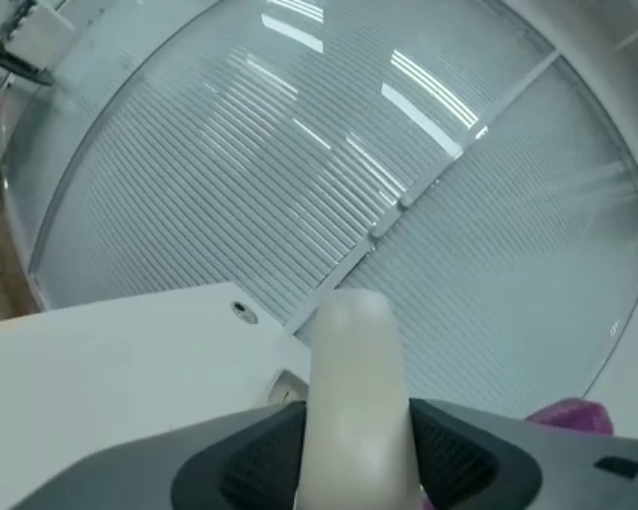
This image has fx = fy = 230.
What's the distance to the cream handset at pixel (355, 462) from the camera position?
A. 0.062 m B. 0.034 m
A
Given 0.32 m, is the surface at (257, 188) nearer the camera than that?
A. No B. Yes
A
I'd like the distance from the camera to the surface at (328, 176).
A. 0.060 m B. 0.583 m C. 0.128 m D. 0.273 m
B
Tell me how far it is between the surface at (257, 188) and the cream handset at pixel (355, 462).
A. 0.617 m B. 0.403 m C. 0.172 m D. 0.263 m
A
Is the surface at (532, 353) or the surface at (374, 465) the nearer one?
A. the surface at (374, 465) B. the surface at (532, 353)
A
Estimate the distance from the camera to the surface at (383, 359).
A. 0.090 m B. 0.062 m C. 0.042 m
A
